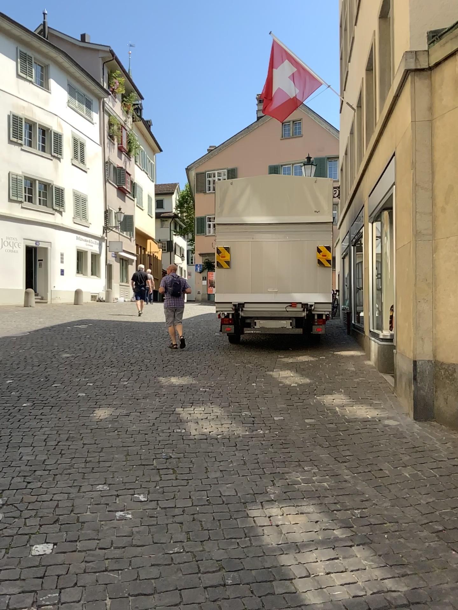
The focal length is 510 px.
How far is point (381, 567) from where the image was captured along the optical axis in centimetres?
265

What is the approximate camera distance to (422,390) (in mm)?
4914

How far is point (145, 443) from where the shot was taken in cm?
443

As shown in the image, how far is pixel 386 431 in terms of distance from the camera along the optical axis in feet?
15.4

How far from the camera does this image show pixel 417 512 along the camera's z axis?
3.23m

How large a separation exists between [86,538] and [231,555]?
83 cm

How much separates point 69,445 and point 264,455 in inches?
65.7

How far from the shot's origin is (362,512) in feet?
10.6

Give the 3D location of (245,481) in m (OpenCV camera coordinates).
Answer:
(0.11, 1.29, 3.68)

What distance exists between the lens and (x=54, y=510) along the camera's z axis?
10.5ft

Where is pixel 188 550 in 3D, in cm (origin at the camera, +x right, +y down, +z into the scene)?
(-23, 135, 277)

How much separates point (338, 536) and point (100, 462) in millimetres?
1949

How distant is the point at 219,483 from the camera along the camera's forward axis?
3.63 meters

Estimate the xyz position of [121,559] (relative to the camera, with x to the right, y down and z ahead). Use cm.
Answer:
(-57, 135, 267)

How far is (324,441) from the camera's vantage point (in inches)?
177
